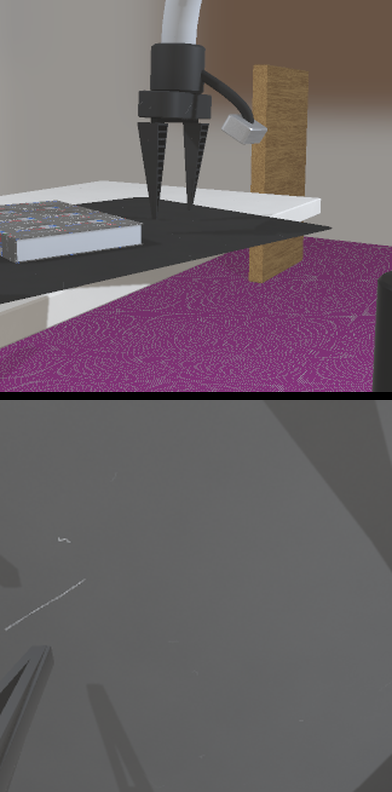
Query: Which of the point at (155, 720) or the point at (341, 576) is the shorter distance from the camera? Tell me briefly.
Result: the point at (341, 576)
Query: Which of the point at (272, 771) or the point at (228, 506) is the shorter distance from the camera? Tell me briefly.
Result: the point at (228, 506)
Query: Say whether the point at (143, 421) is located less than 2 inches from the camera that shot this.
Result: No
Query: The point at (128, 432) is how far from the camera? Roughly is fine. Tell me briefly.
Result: Its depth is about 5 inches.
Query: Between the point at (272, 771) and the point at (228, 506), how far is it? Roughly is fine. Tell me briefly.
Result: Best guess: 4 inches.
